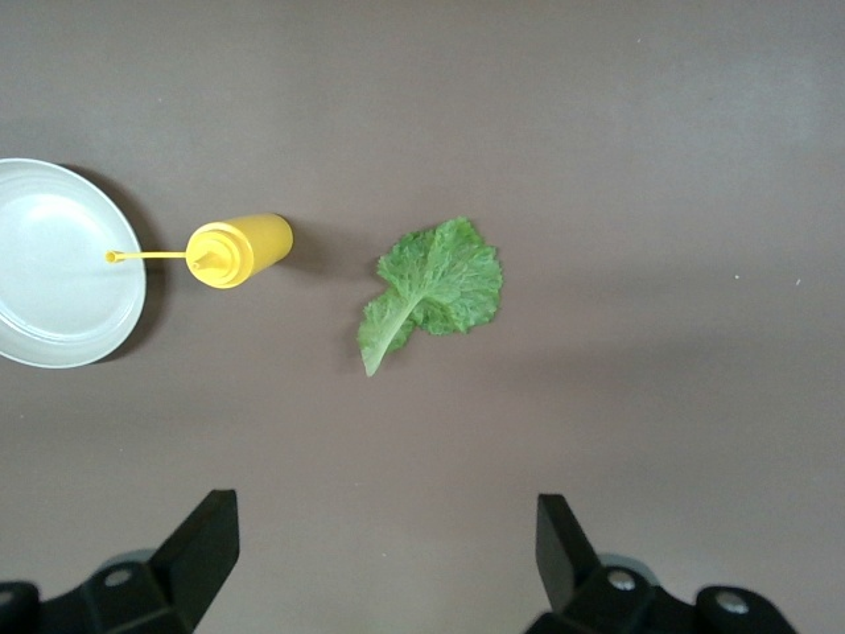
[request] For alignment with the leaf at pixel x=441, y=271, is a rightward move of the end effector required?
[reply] yes
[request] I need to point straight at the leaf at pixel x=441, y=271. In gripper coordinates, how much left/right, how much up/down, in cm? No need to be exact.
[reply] Move 3 cm right and 7 cm up.
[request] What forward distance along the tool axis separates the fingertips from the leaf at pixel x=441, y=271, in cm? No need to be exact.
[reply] Something like 34 cm.
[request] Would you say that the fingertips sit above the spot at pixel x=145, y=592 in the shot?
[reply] Yes.
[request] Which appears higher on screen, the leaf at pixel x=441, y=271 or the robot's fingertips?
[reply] In the picture, the leaf at pixel x=441, y=271 appears higher than the robot's fingertips.
